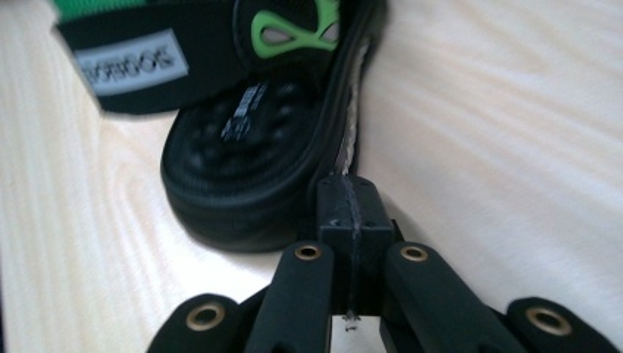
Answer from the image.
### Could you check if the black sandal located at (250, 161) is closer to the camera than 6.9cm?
Nope.

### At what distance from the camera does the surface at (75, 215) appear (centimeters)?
15.8cm.

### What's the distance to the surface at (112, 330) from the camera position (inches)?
4.9in.

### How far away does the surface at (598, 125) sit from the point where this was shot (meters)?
0.114m.

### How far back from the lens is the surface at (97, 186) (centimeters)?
16.4cm.

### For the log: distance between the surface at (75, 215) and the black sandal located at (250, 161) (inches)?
4.7in.

